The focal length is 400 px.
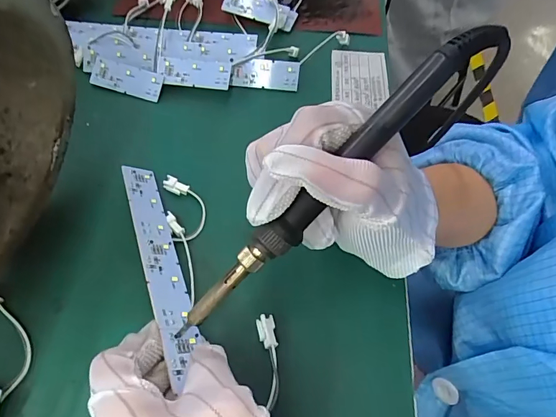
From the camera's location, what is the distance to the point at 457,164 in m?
0.304

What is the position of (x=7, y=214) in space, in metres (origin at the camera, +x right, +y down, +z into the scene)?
(-0.180, 0.004, 0.254)

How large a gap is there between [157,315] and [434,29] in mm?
1001

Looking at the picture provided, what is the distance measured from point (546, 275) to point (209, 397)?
0.187 metres

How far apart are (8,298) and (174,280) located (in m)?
0.112

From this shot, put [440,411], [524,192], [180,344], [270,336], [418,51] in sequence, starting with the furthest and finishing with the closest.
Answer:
[418,51] → [440,411] → [524,192] → [270,336] → [180,344]

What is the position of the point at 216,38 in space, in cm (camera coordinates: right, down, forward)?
(-5.9, -16.2, 37.7)

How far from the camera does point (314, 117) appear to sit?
0.182 metres

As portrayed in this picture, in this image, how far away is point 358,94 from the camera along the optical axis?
36.4cm

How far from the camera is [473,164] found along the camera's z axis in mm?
299

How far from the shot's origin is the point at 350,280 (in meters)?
0.260

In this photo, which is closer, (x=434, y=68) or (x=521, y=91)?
(x=434, y=68)

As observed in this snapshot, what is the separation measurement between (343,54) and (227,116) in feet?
0.444

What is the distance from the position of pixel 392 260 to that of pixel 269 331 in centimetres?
8.4

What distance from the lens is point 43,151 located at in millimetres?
262

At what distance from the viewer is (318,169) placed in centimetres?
17.1

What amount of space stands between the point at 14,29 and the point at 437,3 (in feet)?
3.278

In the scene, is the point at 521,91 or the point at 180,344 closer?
the point at 180,344

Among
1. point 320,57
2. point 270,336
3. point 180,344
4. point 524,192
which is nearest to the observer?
point 180,344

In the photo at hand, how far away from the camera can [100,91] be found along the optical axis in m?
0.349

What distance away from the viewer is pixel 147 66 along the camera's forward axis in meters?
0.352

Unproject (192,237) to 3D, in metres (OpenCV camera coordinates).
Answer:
(-0.060, 0.020, 0.277)

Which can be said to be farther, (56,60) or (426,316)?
(426,316)
